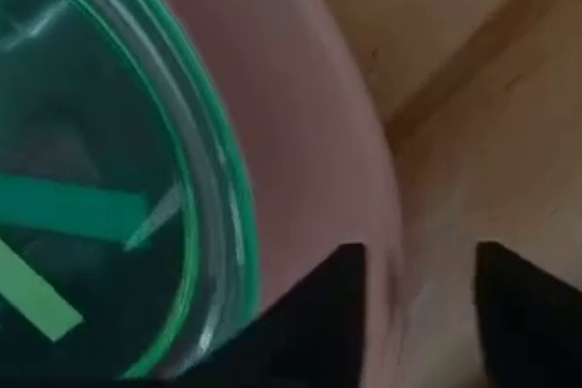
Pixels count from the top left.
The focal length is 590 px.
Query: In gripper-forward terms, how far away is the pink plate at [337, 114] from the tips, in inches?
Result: Still 0.6 inches.
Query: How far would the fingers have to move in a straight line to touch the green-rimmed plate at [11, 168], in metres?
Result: My estimate: 0.094 metres.
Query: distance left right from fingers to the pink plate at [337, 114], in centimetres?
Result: Estimate: 1.8 centimetres to the left.
